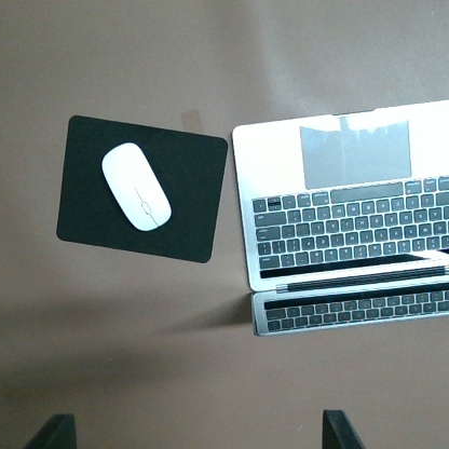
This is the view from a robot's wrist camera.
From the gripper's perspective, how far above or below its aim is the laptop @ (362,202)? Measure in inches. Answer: Up 4.2 inches.
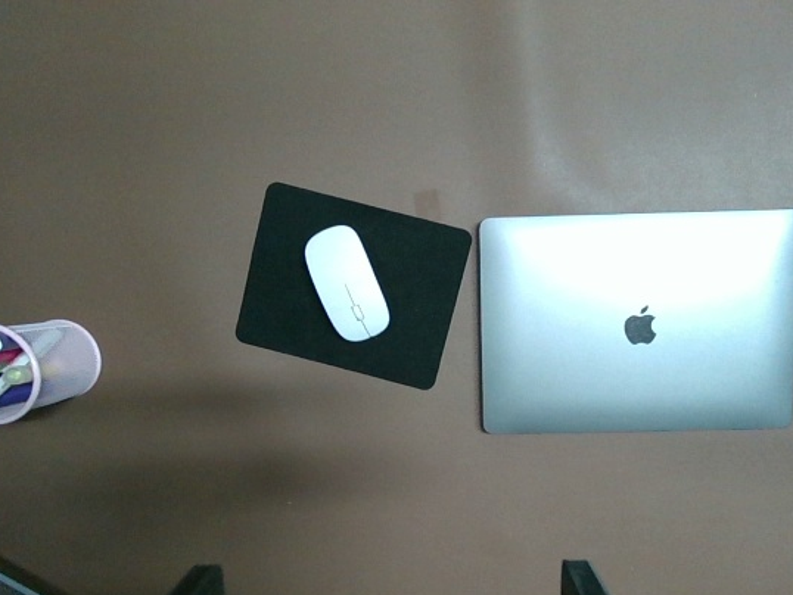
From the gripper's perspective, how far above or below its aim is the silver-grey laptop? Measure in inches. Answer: Up 2.5 inches.
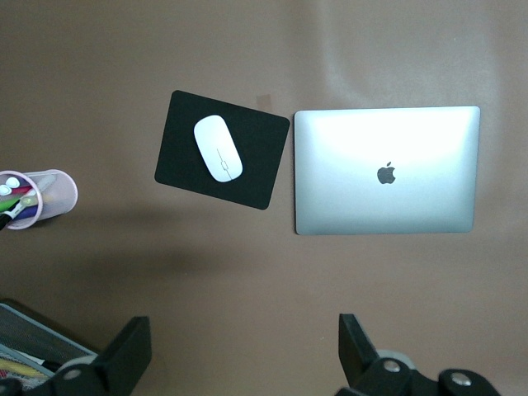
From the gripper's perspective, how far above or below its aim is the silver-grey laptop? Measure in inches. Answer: Up 3.2 inches.
